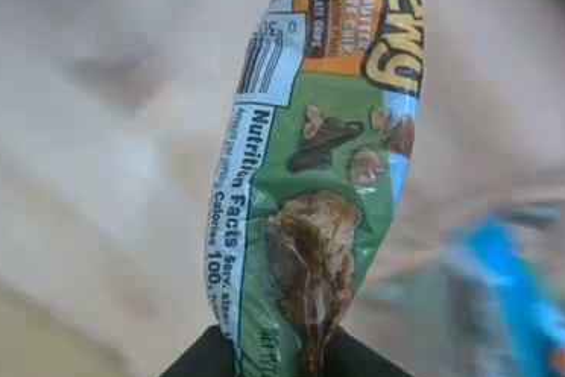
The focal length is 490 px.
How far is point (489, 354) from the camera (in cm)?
24.9
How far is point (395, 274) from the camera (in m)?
0.258
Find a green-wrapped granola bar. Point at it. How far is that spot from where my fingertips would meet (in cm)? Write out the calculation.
Where the fingertips would meet: pixel (271, 345), depth ~ 10.9 cm
Green-wrapped granola bar: pixel (304, 213), depth ~ 9.7 cm
Ahead = object depth - fingertip depth = 9.7 - 10.9 = -1.2 cm
Right of the fingertips ~ 0.5 cm
Down from the fingertips ~ -2.8 cm
Straight-line distance = sqrt(ahead**2 + right**2 + down**2) = sqrt((-1.2)**2 + 0.5**2 + (-2.8)**2) = 3.1 cm
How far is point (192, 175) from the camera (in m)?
0.235
